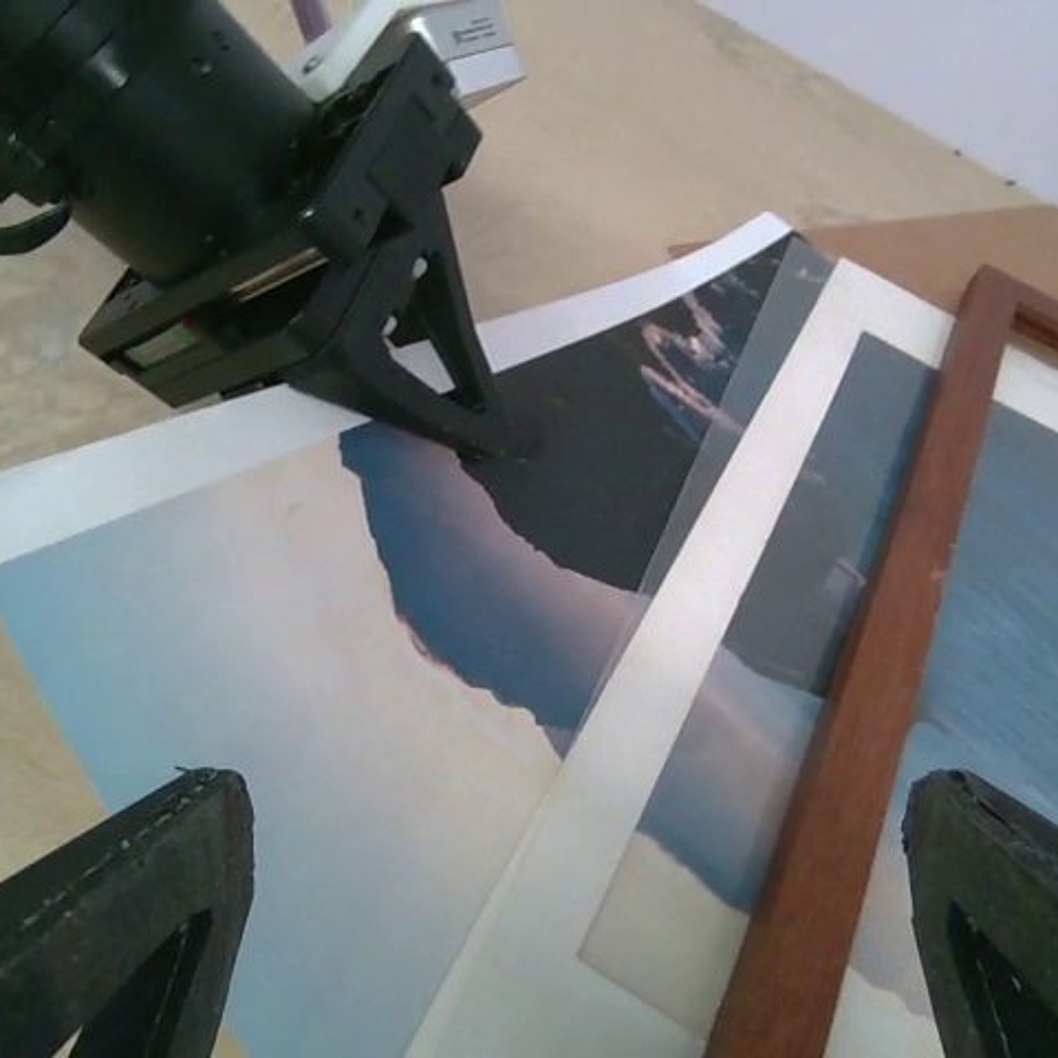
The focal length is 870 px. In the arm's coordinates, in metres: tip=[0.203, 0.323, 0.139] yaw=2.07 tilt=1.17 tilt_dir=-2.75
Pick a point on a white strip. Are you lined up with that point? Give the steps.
White strip: at (519, 981)
Where the gripper would land if lowered vertically: (441, 1030)
Gap right in the image ≈ 0.017 m
Gap up in the image ≈ 0.011 m
Image right, in the arm's axes = (cos(yaw), sin(yaw)) = (cos(2.07), sin(2.07)) = (-0.479, 0.878)
Image up, in the arm's axes = (-sin(yaw), cos(yaw)) = (-0.878, -0.479)
Move = gap right * image right + gap up * image up = 0.017 * (-0.479, 0.878) + 0.011 * (-0.878, -0.479) = (-0.018, 0.010) m
New position = tip + move = (0.203, 0.323) + (-0.018, 0.010) = (0.185, 0.333) m
Distance to move = sqrt((-0.018)^2 + 0.010^2) = 0.021 m
Lined up (within 0.02 m)? 0.021 >= 0.02, so no
